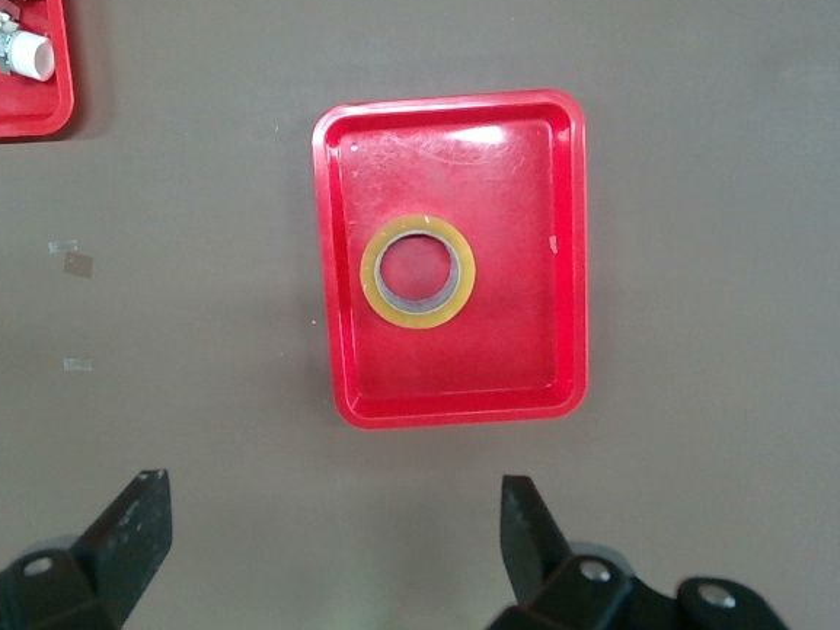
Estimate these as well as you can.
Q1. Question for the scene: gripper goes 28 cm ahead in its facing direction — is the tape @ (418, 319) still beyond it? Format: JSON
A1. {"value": true}

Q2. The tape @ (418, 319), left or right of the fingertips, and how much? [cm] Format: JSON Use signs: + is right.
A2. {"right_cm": 5.4}

